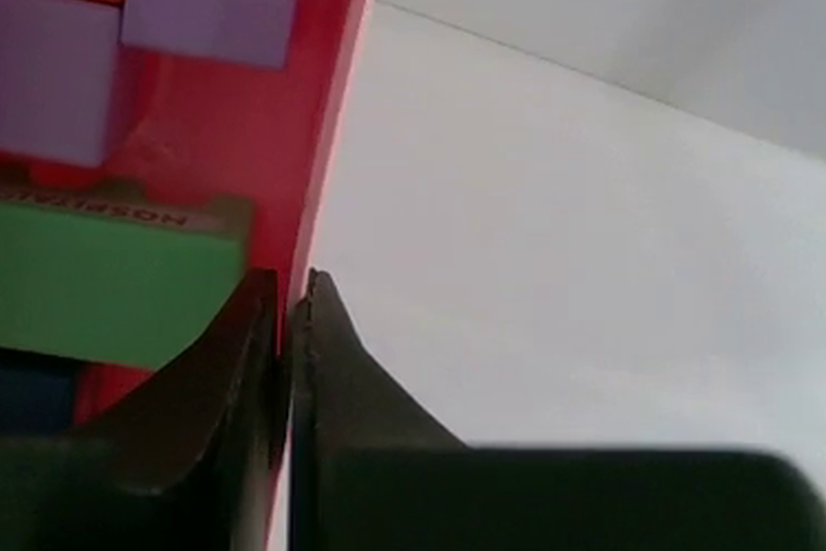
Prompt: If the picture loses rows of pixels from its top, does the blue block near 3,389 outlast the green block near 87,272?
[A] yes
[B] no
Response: [A]

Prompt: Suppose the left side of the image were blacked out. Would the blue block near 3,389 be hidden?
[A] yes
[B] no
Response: [A]

